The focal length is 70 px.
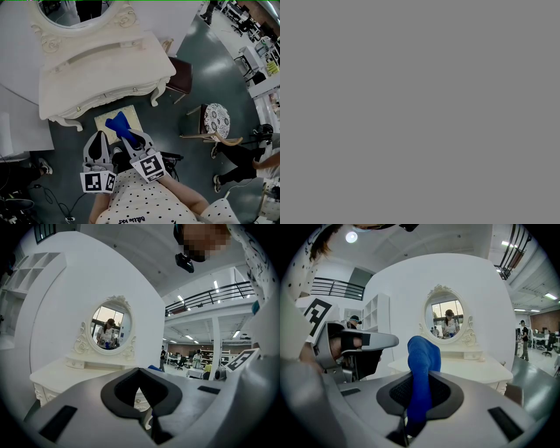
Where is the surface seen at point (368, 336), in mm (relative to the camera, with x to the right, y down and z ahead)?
(-79, -1, 83)

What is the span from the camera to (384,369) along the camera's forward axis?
102.0cm

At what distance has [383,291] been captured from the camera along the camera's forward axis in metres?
1.280

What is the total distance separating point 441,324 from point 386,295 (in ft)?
3.983

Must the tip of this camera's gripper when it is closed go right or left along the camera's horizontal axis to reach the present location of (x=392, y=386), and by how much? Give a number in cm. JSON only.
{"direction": "left", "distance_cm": 2.3}

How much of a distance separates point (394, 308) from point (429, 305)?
65.6 centimetres

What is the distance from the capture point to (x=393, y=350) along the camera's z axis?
3.888 feet

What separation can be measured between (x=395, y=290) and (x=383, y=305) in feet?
1.205

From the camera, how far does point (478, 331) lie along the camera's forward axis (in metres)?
0.540

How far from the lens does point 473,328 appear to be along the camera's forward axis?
56.3cm

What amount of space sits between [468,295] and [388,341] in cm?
85.3

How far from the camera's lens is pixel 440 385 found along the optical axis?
6.7cm

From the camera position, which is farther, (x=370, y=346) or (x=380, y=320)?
(x=380, y=320)

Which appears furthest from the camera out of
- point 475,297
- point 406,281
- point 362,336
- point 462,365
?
point 406,281

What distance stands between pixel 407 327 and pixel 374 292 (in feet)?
5.918

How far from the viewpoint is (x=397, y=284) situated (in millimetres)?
1040

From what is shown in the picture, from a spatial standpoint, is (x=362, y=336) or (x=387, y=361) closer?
(x=362, y=336)

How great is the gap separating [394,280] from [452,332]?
1504 millimetres

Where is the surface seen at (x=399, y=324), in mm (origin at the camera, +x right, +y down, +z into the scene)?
(-359, -226, 1051)

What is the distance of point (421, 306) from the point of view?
2.725ft

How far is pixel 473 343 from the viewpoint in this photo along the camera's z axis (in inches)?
22.24

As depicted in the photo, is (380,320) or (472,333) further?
(380,320)

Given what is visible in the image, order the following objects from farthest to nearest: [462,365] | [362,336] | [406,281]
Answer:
1. [406,281]
2. [462,365]
3. [362,336]

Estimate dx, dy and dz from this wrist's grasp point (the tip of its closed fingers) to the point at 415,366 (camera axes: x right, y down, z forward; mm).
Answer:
(-1, -9, -11)

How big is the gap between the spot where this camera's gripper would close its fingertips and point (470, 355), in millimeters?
599

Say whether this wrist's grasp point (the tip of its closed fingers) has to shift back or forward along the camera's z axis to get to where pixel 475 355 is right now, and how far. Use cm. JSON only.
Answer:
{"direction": "forward", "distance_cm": 36.3}

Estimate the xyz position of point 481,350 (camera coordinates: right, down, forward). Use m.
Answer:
(0.524, 0.109, 0.450)
